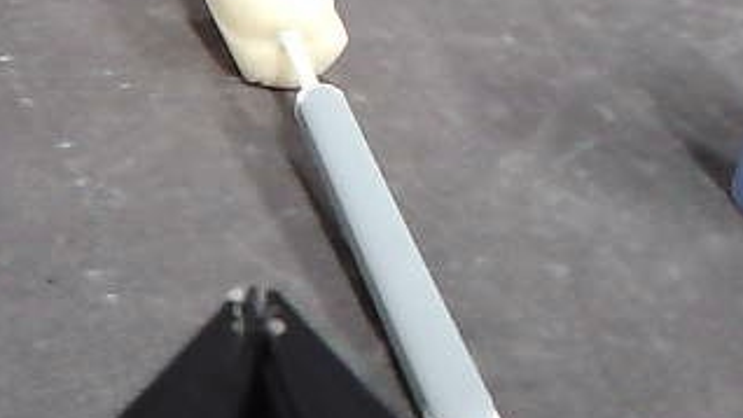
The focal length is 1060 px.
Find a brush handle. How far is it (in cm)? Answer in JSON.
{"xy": [454, 398], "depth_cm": 29.6}
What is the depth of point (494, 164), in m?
0.438
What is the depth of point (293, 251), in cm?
35.4
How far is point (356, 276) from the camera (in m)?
0.350
